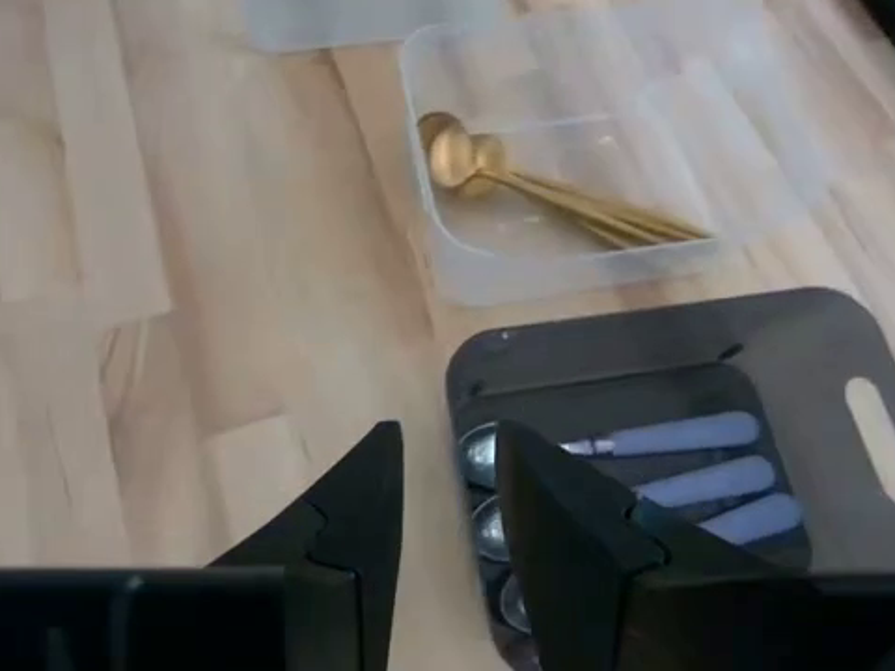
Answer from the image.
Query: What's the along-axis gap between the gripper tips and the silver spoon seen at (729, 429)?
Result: I'd say 195 millimeters.
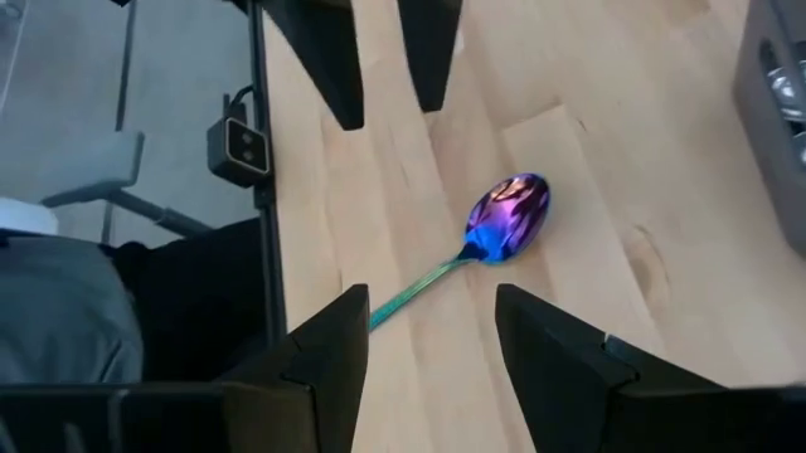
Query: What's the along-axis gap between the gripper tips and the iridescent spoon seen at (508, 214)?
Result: I'd say 126 millimeters.
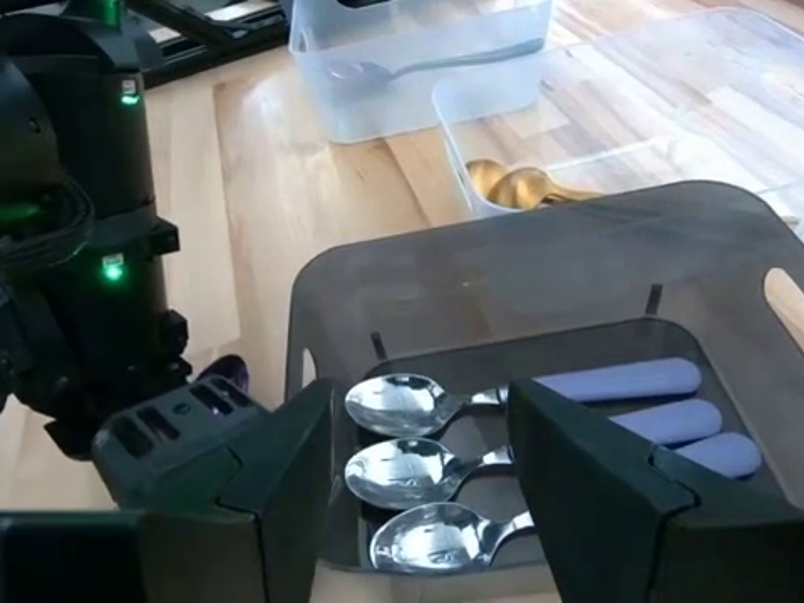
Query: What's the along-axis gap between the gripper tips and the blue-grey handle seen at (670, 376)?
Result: I'd say 131 millimeters.
